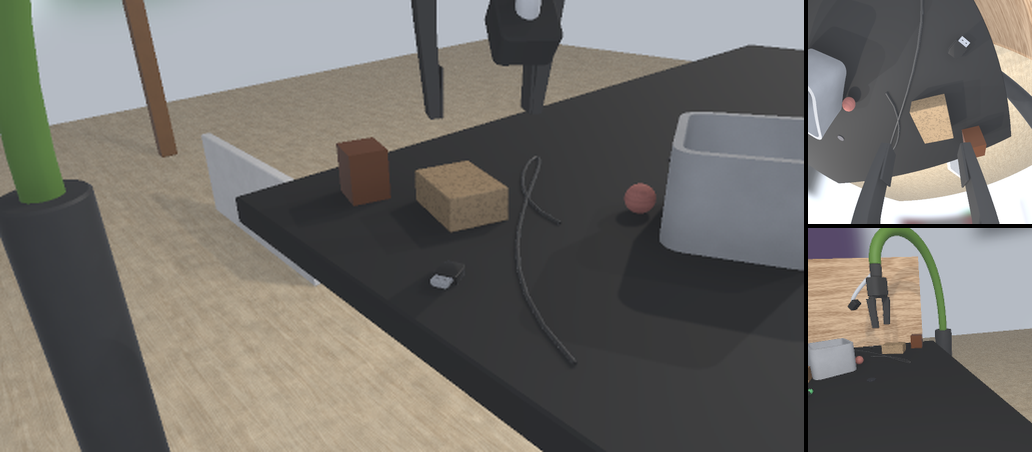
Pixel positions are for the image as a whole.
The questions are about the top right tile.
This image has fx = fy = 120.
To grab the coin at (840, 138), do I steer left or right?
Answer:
Hmm, left.
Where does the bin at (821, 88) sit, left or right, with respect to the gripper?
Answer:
Left, as far as I can tell.
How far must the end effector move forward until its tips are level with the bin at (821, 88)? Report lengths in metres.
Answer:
0.031 m in the pointing direction.
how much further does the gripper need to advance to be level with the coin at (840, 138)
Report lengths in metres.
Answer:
Around 0.086 m to go.
